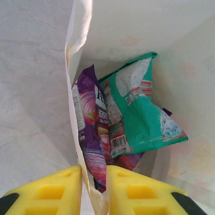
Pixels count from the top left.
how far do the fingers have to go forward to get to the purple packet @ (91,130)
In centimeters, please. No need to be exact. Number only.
11

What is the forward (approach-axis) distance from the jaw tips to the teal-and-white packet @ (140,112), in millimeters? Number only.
140

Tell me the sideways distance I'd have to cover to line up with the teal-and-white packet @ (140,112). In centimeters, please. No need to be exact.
right by 6

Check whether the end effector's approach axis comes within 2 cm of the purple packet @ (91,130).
nope

